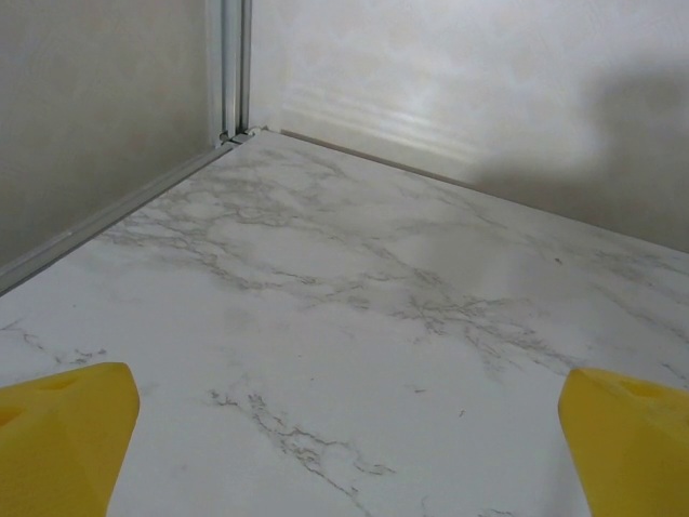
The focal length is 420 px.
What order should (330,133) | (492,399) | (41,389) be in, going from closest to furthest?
(41,389), (492,399), (330,133)

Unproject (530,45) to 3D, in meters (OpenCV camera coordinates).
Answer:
(0.176, -0.201, 0.397)

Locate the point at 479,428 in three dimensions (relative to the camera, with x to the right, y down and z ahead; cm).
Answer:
(7.1, 9.0, 22.2)

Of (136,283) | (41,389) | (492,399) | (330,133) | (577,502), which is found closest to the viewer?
(41,389)

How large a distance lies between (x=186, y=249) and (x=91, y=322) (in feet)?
0.272

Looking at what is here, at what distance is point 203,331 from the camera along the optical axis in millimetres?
246

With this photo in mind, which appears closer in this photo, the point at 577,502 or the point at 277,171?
the point at 577,502

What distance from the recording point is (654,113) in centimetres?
39.3

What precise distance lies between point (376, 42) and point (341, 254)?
0.838ft

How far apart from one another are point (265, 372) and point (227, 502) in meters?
0.067

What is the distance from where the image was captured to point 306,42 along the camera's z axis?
46.7cm

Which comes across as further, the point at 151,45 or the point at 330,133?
the point at 330,133

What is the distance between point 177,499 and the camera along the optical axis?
174mm

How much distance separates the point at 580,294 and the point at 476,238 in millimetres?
94

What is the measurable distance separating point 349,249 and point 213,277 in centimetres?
10.6

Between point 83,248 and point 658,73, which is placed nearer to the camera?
point 83,248

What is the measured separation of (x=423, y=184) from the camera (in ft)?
1.457

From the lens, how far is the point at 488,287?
1.053ft

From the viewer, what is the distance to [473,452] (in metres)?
0.211

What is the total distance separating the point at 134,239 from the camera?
0.987ft

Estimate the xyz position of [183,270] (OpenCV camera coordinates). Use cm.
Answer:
(-10.8, 0.8, 28.3)

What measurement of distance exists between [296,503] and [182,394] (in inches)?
3.07

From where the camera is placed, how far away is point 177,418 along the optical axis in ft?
0.662
